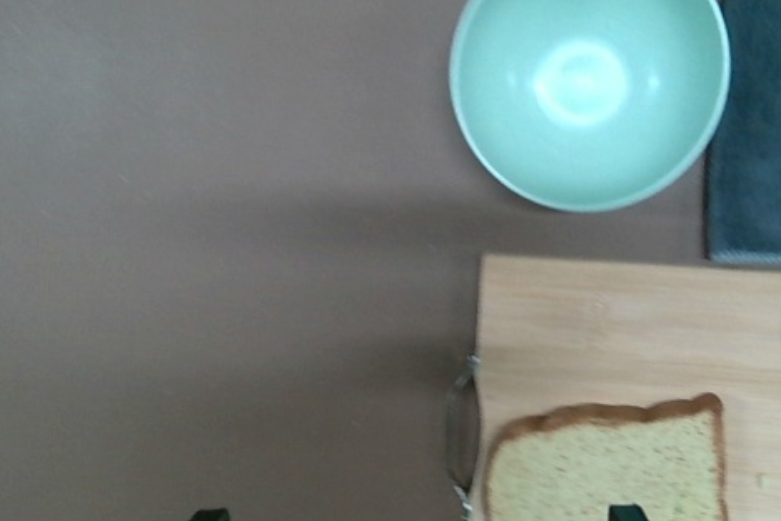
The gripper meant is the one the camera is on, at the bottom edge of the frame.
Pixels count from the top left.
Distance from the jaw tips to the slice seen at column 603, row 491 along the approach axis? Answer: Roughly 0.211 metres.
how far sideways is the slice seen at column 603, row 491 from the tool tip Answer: 0.096 metres to the right.
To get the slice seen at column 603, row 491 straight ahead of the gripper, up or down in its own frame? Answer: Down.
